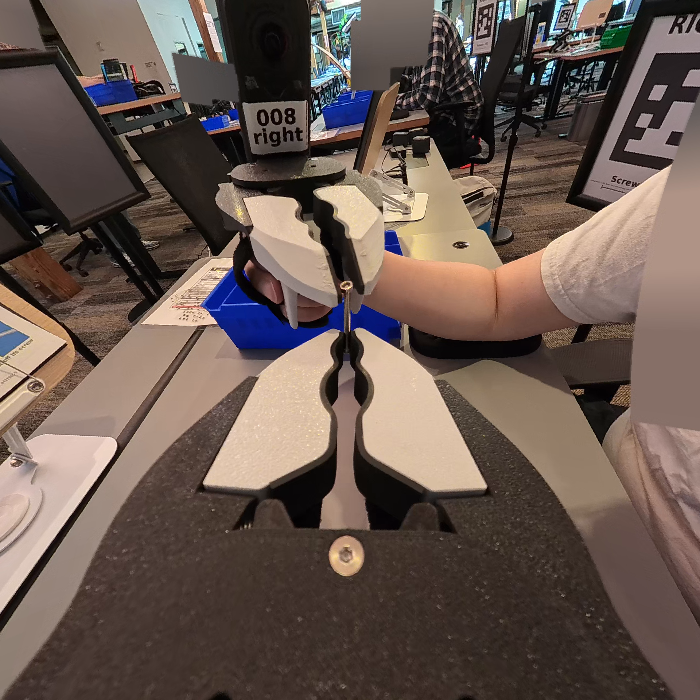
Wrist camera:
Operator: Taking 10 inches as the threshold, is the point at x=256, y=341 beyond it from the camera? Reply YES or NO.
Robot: YES
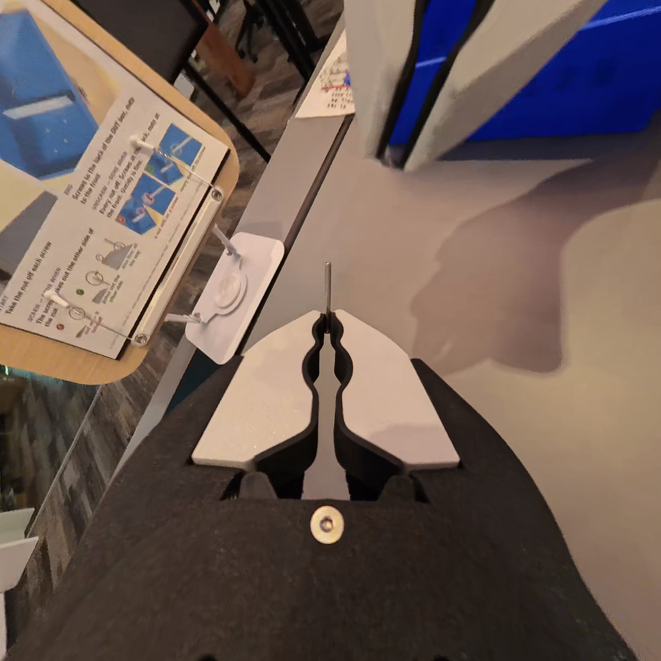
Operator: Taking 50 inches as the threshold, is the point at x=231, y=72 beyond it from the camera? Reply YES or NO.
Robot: YES
